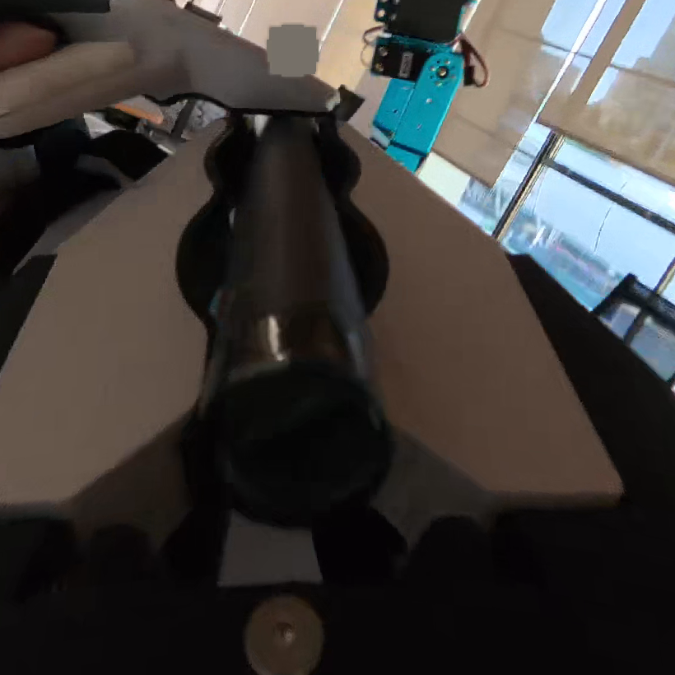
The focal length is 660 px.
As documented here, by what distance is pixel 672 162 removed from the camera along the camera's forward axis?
12.798 feet

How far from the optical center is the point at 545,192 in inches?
182.42

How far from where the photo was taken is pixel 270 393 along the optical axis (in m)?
0.064

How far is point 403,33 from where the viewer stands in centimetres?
38.8

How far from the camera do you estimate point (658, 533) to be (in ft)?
0.227

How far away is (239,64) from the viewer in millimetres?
131

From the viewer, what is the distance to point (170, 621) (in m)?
0.058

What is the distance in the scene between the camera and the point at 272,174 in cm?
10.4

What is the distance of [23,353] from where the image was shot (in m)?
0.079
